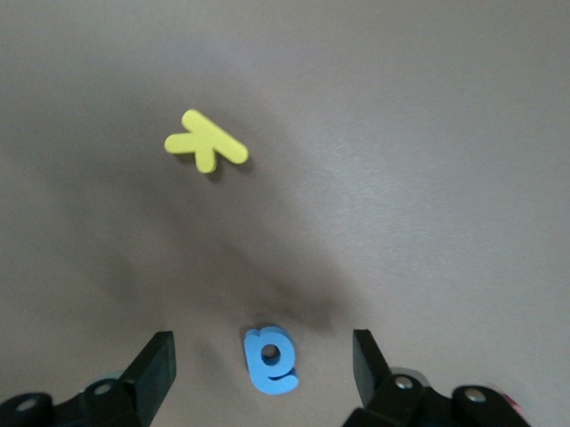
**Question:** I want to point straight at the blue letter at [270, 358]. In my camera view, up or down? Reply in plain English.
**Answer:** In the picture, down.

